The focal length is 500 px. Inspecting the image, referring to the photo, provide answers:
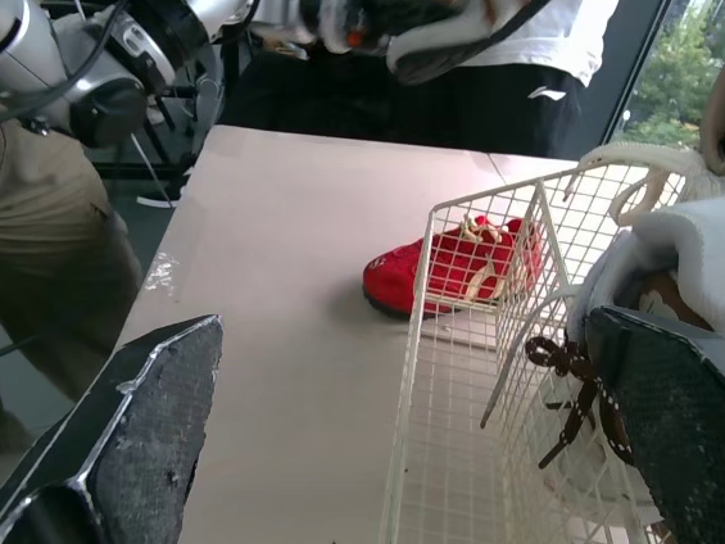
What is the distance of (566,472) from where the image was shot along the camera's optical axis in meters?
0.200

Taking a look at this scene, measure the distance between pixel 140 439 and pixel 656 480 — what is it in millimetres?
78

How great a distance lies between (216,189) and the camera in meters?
0.541

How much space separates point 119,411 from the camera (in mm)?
64

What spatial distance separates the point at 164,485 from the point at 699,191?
0.822 ft

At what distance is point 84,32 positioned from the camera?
34.7 cm

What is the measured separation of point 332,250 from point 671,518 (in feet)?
1.325

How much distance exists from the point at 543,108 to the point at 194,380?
820 mm

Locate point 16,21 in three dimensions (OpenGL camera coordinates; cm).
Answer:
(-21.1, 15.3, -30.5)

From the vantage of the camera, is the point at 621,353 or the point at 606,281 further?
the point at 606,281

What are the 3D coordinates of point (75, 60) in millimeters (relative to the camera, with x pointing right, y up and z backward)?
(-198, 145, -343)

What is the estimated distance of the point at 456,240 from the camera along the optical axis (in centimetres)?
39.1

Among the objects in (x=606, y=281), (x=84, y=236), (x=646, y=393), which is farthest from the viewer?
(x=84, y=236)

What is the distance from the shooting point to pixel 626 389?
88 millimetres

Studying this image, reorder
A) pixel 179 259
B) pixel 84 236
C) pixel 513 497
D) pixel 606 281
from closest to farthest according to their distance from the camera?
pixel 606 281
pixel 513 497
pixel 179 259
pixel 84 236

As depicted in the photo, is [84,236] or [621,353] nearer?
[621,353]

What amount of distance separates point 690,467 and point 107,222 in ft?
2.334

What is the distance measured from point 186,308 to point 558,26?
711 mm

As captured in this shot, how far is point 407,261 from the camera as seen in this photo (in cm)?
39.2

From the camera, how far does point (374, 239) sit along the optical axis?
0.488m

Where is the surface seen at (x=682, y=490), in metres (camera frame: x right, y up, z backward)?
(0.047, -0.032, -0.073)

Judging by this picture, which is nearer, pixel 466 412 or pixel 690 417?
pixel 690 417

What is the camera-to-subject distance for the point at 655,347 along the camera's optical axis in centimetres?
8.0
